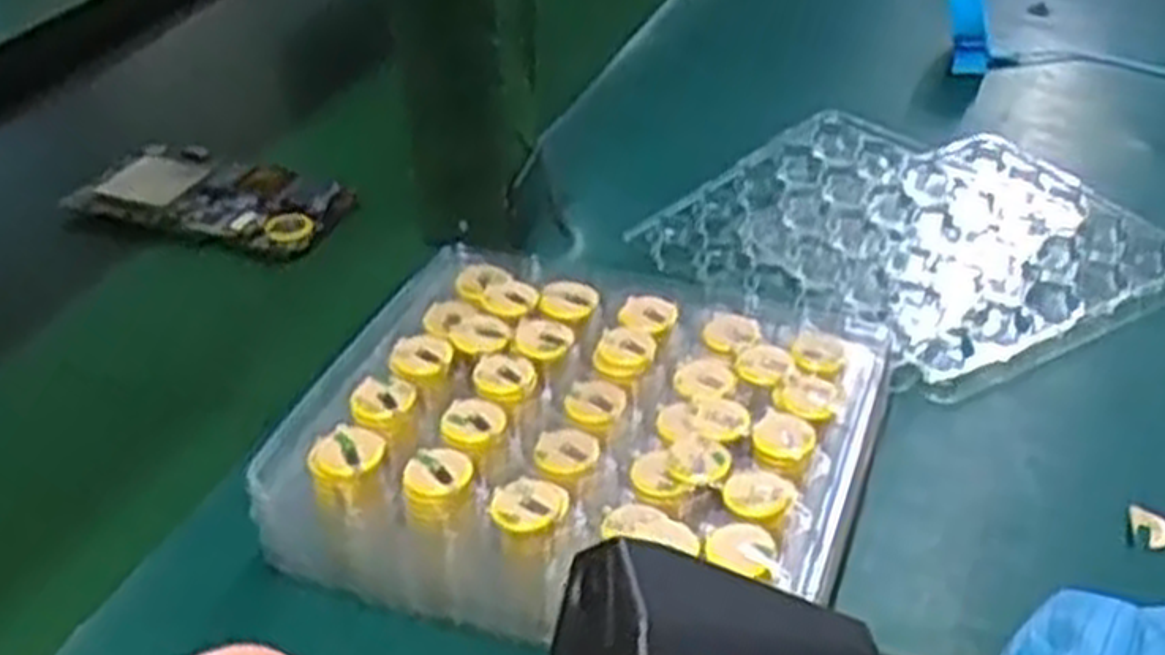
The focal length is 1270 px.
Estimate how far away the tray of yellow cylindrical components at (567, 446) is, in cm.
42.9
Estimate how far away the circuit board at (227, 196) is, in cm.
60.3
